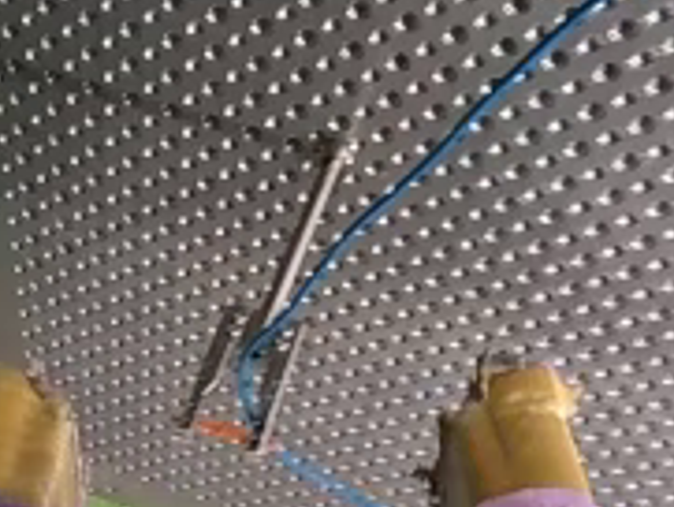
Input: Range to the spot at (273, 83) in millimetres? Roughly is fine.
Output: 480
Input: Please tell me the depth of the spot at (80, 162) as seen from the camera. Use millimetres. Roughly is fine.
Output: 542
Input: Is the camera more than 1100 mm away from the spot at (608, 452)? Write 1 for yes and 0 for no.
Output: 0
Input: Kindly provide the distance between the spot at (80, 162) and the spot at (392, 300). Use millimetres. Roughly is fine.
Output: 167
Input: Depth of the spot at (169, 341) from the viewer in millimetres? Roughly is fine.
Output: 615
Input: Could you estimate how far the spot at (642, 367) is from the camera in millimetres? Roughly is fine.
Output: 531
